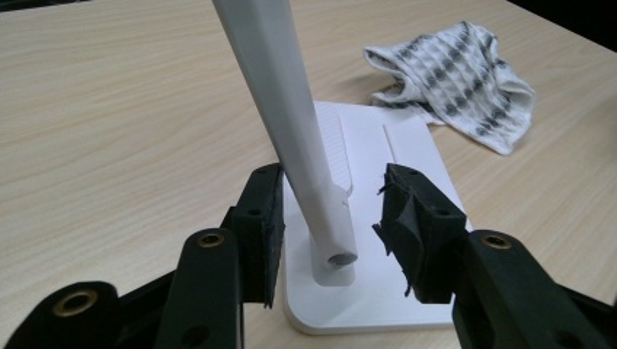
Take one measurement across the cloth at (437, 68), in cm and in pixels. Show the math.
Real span ≈ 14.7 cm
Edge pixels: (379, 46), (532, 106)
Apparent span = √((532 − 379)² + (106 − 46)²) = 164 px
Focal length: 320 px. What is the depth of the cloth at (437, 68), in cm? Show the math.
Depth = focal length × real span ÷ apparent span = 320 × 14.7 ÷ 164 = 28.7 cm
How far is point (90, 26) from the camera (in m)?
0.31
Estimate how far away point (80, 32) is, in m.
0.31
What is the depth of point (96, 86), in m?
0.26
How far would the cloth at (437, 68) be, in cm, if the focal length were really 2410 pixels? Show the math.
Depth = focal length × real span ÷ apparent span = 2410 × 14.7 ÷ 164 = 216.0 cm
